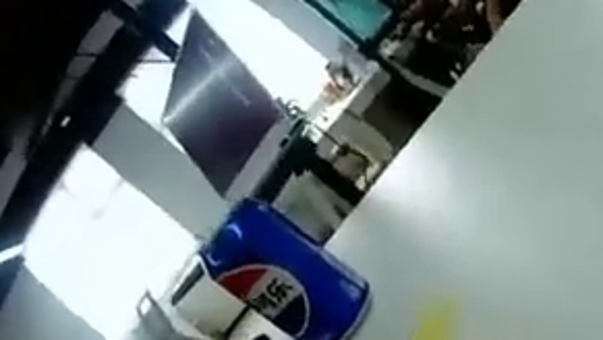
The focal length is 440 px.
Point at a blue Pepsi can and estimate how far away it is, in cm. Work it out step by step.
Pixel: (262, 256)
Opposite edges: (221, 226), (352, 331)
Apparent span = √((352 - 221)² + (331 - 226)²) = 168 px
Actual span ≈ 10.7 cm
Distance = focal length × actual span / apparent span = 440 × 10.7 / 168 = 28.0 cm
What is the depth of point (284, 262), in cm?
26.8
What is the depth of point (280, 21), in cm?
373.1
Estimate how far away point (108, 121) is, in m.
3.900
